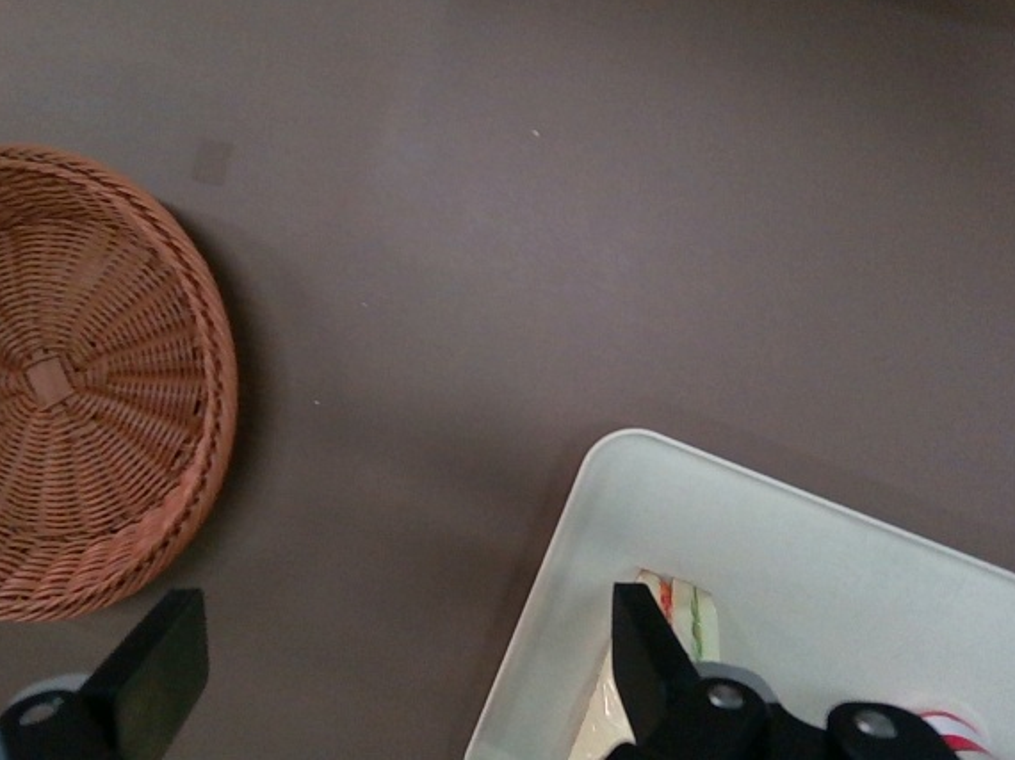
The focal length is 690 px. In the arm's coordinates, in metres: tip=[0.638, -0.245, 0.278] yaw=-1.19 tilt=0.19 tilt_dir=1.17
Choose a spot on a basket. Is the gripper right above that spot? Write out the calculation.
Basket: pixel (52, 378)
Going straight down, the gripper lands at: (494, 410)
Error right in the picture: about -0.296 m
Error up in the picture: about 0.022 m
Picture right, in the arm's axes = (cos(yaw), sin(yaw)) = (cos(-1.19), sin(-1.19)) = (0.372, -0.928)
Picture up, in the arm's axes = (-sin(yaw), cos(yaw)) = (0.928, 0.372)
Move = error right * picture right + error up * picture up = -0.296 * (0.372, -0.928) + 0.022 * (0.928, 0.372) = (-0.090, 0.283) m
New position = tip + move = (0.638, -0.245) + (-0.090, 0.283) = (0.548, 0.038) m
Distance to move = sqrt((-0.090)^2 + 0.283^2) = 0.297 m
Lined up (within 0.02 m)? 0.297 >= 0.02, so no
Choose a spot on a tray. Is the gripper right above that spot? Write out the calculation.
Tray: pixel (807, 547)
Going straight down, the gripper lands at: (494, 410)
Error right in the picture: about 0.189 m
Error up in the picture: about -0.081 m
Picture right, in the arm's axes = (cos(yaw), sin(yaw)) = (cos(-1.19), sin(-1.19)) = (0.372, -0.928)
Picture up, in the arm's axes = (-sin(yaw), cos(yaw)) = (0.928, 0.372)
Move = error right * picture right + error up * picture up = 0.189 * (0.372, -0.928) + (-0.081) * (0.928, 0.372) = (-0.005, -0.206) m
New position = tip + move = (0.638, -0.245) + (-0.005, -0.206) = (0.633, -0.451) m
Distance to move = sqrt((-0.005)^2 + (-0.206)^2) = 0.206 m
Lined up (within 0.02 m)? 0.206 >= 0.02, so no
